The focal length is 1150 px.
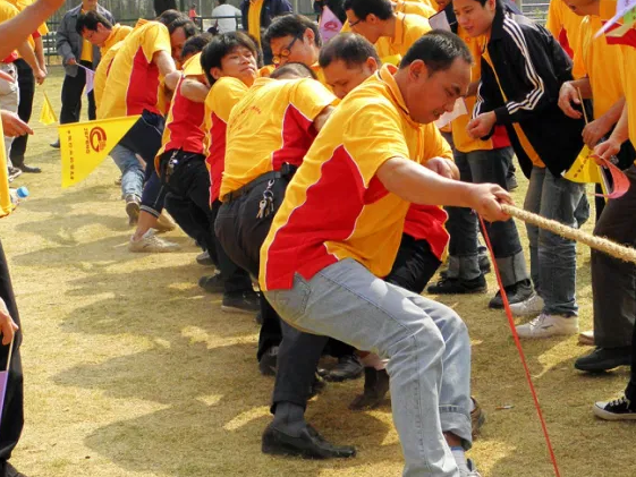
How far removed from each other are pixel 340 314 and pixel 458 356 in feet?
1.60

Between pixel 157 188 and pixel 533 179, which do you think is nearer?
pixel 533 179

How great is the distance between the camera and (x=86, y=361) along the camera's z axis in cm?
638

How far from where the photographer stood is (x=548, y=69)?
20.0 ft

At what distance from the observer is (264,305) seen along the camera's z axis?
6.12 metres

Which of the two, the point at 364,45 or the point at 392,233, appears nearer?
the point at 392,233

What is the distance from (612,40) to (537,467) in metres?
1.79

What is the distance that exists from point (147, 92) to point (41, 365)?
3.72 metres

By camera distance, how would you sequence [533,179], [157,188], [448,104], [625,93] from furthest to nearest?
[157,188], [533,179], [625,93], [448,104]

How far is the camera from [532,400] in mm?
5371

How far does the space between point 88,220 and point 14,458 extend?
5648 mm

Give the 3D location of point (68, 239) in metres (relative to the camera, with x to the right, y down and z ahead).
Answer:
(-2.05, 0.01, 9.70)

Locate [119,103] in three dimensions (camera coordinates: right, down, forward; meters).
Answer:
(-1.63, -1.11, 9.60)

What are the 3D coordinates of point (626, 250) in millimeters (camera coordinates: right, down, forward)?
(766, 32, 2829)

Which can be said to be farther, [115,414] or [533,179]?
[533,179]

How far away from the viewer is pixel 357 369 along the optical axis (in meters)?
5.89

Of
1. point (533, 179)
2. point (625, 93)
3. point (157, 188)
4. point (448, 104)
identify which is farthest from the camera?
point (157, 188)

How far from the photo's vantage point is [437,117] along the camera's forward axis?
447 centimetres

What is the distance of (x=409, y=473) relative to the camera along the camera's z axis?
4.01m

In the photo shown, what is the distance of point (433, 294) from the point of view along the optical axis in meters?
7.36

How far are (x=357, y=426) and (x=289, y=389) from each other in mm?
480

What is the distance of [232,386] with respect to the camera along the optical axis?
5.86 m

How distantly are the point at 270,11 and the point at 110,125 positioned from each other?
180 inches
